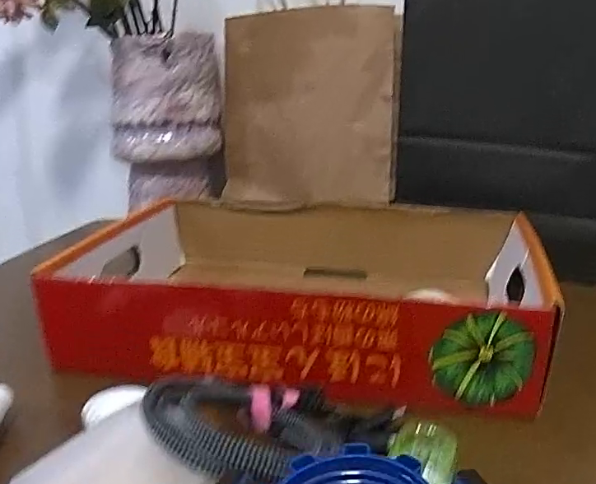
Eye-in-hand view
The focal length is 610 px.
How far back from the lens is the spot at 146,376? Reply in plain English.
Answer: Estimated at 14.9in.
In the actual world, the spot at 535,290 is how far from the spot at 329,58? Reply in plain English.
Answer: Estimated: 14.9in.
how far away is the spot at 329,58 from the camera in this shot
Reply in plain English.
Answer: Close to 25.3in.
